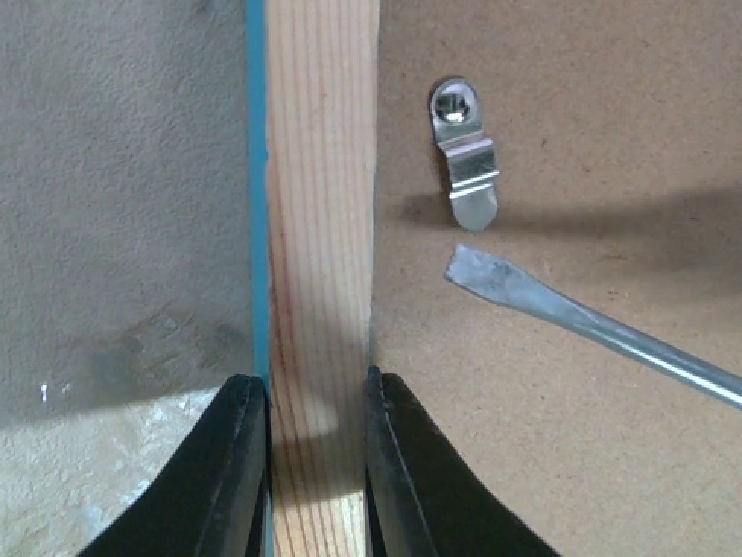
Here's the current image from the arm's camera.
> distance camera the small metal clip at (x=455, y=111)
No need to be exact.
9 cm
